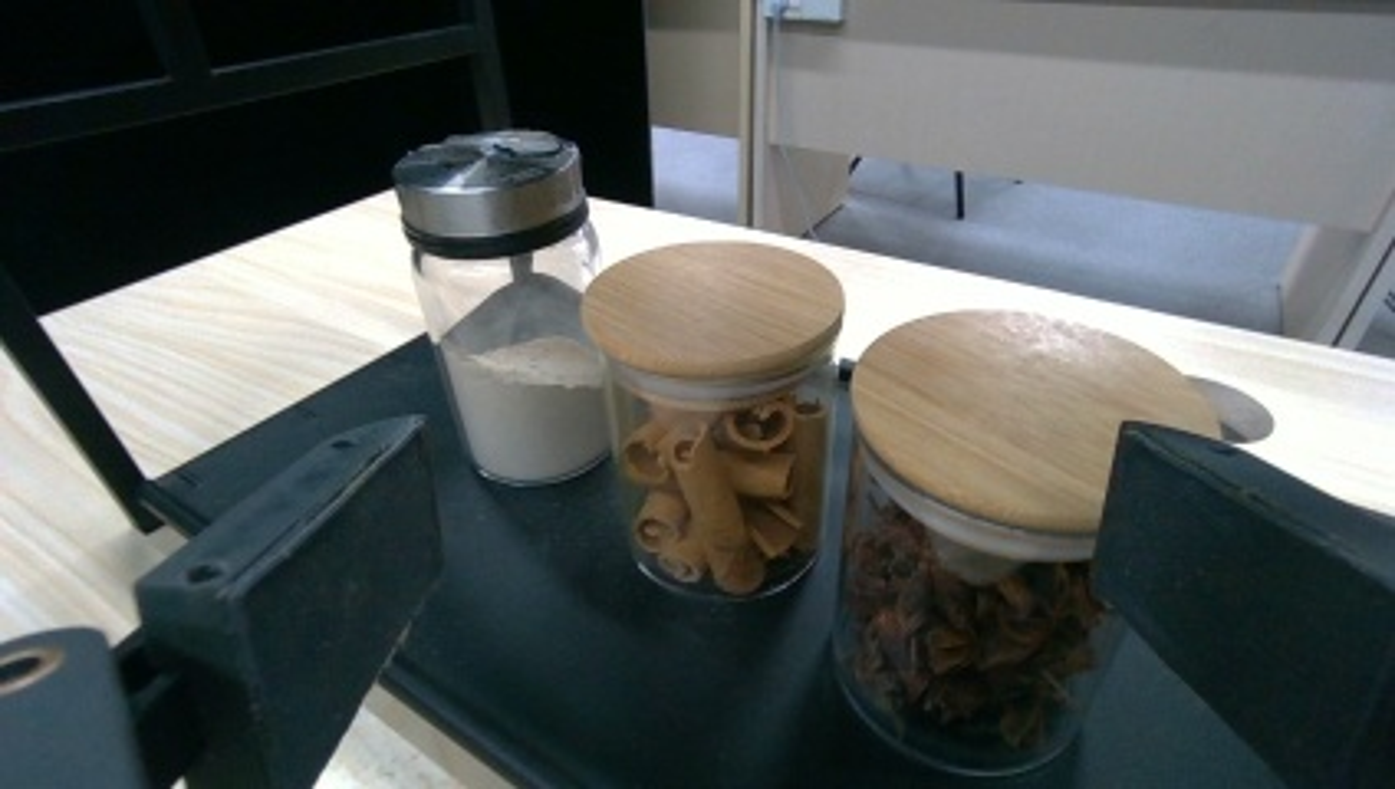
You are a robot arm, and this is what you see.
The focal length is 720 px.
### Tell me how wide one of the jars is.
58 mm

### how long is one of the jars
101 mm

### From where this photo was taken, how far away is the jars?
170 mm

